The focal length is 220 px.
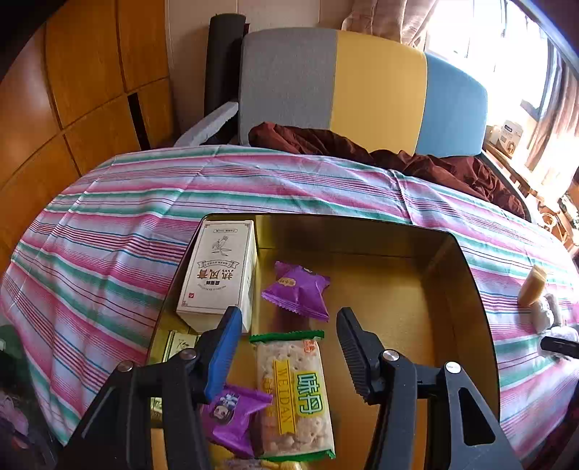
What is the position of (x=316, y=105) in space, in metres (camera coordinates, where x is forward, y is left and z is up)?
(0.713, -0.109, 0.568)

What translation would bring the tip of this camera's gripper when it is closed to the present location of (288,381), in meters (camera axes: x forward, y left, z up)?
(0.012, -0.001, -0.058)

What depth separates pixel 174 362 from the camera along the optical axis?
0.213 ft

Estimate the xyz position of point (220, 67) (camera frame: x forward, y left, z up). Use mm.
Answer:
(674, 292, 798)

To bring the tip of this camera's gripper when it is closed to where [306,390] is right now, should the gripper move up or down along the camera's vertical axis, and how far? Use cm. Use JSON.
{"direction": "down", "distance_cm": 6.3}

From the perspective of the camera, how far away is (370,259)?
241 millimetres

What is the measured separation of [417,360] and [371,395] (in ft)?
0.49

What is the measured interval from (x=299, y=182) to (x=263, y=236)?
13.8 centimetres

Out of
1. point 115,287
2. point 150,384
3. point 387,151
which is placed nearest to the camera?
point 150,384

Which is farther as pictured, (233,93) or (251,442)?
(233,93)

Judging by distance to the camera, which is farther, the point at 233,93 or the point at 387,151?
the point at 233,93

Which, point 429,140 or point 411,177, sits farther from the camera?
point 429,140

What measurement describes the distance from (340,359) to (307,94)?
868 mm

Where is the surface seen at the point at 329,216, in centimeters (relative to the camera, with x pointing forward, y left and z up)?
(20.9, -4.0, 3.5)

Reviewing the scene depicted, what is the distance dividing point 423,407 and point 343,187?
1.013 feet

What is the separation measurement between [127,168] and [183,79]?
0.90 metres

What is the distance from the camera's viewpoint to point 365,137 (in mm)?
768

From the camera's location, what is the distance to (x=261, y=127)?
426 mm

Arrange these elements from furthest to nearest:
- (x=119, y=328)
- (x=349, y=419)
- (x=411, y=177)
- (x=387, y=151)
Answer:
(x=387, y=151), (x=411, y=177), (x=119, y=328), (x=349, y=419)

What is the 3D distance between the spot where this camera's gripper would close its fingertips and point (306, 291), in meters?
0.05

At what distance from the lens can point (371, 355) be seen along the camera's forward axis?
0.07 m

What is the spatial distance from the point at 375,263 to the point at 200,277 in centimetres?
18.2

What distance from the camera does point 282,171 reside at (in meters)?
0.35

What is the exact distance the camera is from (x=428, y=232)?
205 mm

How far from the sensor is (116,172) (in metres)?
0.39

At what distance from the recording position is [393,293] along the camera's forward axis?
0.21 metres

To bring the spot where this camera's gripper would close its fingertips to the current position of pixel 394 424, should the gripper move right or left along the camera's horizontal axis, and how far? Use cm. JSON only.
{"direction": "right", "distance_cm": 3.0}
